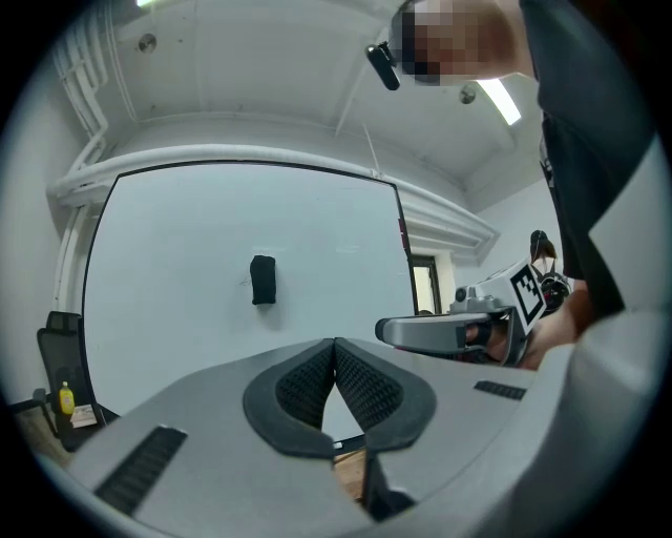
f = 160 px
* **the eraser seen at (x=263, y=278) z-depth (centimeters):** 35
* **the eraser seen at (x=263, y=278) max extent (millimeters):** 115
